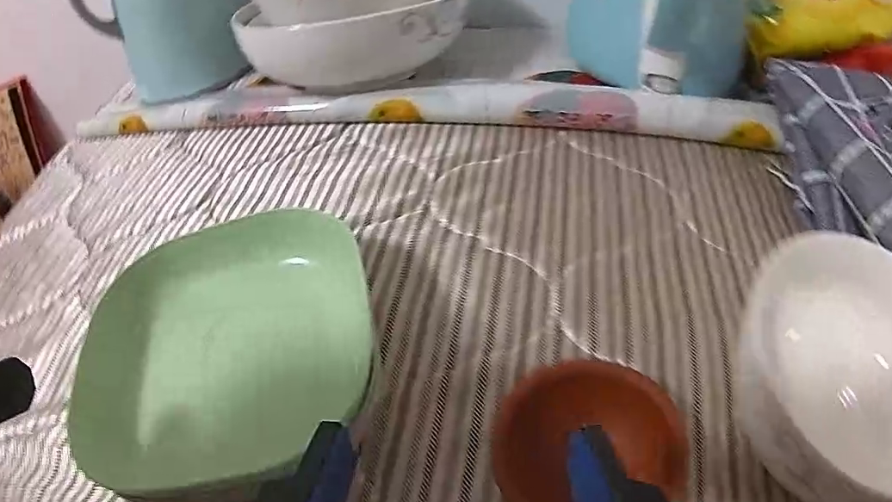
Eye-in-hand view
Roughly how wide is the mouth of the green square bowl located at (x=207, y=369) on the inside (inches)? 5.6
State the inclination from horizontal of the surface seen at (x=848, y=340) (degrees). 38
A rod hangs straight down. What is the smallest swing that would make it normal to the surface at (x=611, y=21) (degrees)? 87
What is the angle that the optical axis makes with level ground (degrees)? 46
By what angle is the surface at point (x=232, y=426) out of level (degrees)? 1
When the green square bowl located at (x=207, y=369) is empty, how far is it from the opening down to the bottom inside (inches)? 1.3
